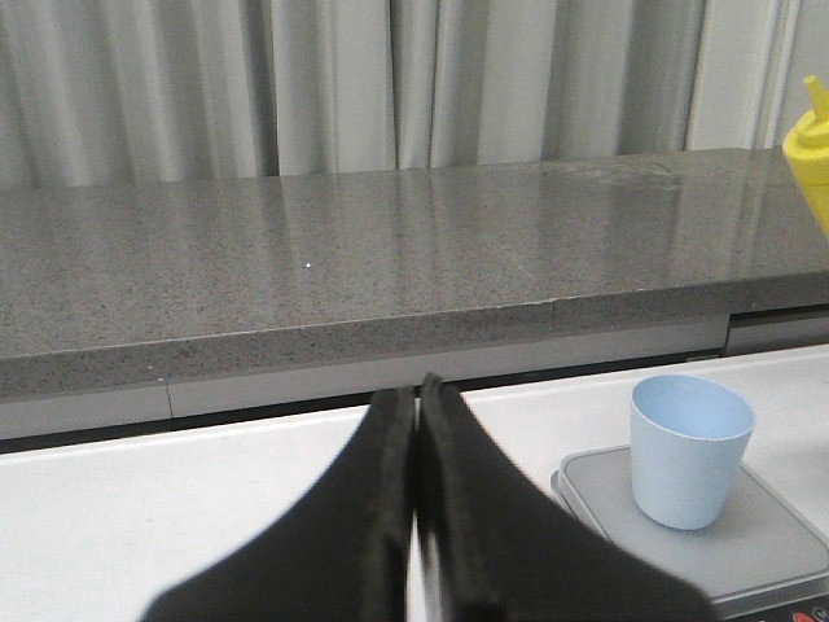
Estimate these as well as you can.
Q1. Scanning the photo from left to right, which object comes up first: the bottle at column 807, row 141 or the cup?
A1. The cup.

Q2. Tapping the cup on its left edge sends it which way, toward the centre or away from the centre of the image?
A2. Away from the centre.

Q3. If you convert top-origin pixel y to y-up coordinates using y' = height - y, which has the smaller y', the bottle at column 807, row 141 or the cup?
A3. The cup.

